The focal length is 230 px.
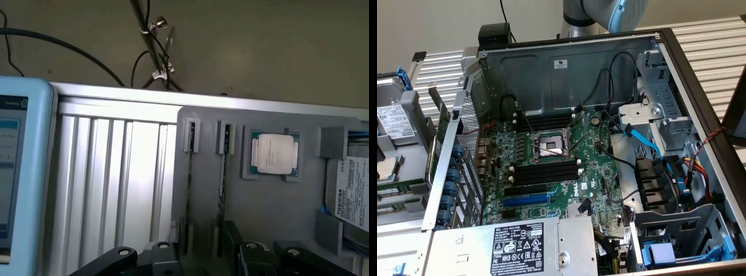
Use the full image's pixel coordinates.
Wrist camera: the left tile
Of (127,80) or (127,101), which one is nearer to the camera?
(127,101)

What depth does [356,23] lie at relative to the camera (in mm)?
1142

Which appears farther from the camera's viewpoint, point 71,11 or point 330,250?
point 71,11

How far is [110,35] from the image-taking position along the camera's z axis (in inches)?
43.99

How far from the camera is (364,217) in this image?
0.634 ft

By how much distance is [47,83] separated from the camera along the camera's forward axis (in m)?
0.23

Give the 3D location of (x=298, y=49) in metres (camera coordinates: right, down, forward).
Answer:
(0.576, -0.462, 1.132)

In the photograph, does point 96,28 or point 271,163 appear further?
point 96,28

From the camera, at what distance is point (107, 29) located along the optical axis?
1.12m

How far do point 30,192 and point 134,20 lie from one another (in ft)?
3.67

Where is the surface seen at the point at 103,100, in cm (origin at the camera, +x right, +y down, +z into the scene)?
(-9.3, -4.6, 25.9)

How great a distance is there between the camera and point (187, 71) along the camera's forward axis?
43.97 inches

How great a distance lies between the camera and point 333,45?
113.6cm

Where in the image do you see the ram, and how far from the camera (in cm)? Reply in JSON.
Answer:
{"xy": [222, 184], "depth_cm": 24.1}

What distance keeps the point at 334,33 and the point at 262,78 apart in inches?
17.46

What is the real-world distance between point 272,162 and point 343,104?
1153 millimetres

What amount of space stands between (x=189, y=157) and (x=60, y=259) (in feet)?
0.61

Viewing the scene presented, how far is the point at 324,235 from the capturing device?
0.766ft
